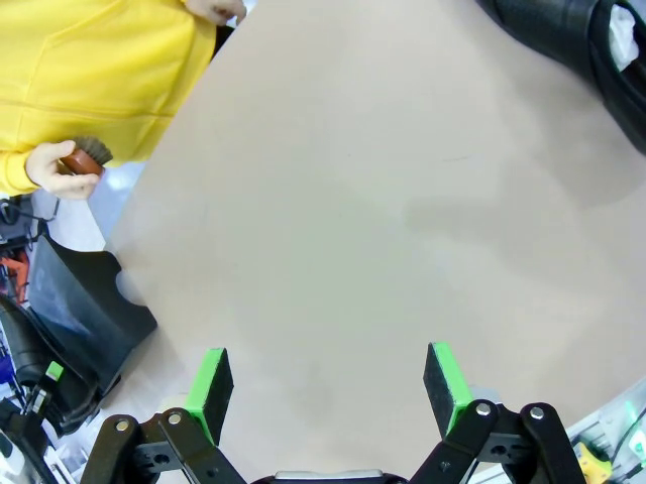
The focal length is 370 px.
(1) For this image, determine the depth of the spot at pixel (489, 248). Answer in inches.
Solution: 12.2 inches
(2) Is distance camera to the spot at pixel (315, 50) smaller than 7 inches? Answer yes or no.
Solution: no
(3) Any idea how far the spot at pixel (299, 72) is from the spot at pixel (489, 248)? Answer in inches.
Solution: 10.3 inches
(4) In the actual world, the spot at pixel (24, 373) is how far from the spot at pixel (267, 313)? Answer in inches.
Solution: 16.3 inches
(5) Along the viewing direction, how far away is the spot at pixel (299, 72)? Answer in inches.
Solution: 14.1 inches
